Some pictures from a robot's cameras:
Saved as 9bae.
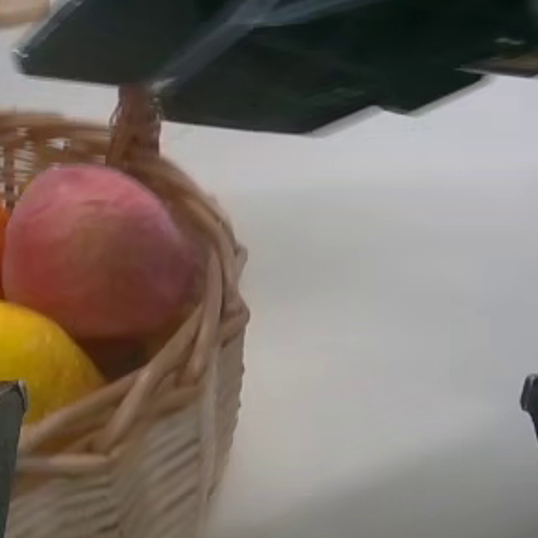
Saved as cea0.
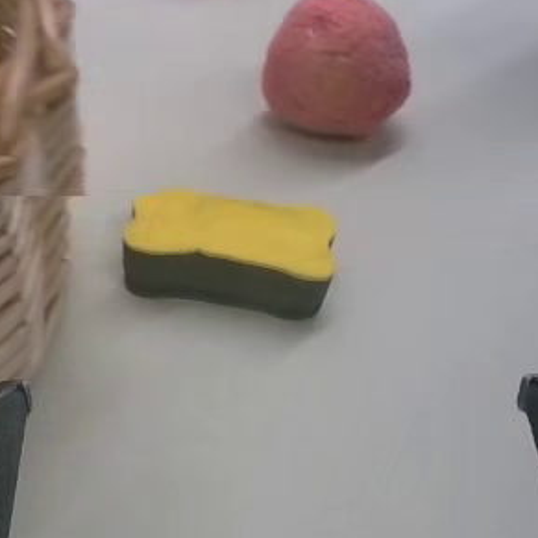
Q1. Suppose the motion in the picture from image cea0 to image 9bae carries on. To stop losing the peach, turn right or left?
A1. left

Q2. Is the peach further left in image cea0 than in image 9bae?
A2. no

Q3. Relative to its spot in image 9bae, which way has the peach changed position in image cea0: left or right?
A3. right

